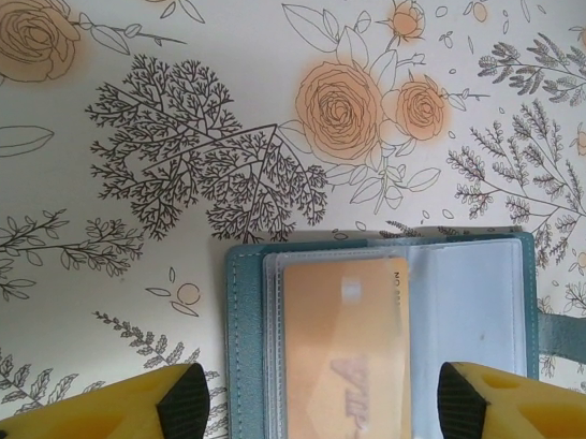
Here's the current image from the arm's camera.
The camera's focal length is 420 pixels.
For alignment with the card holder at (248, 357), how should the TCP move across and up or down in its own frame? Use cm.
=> Left: 2.4 cm and down: 2.9 cm
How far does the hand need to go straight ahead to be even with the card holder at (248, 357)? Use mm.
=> ~39 mm
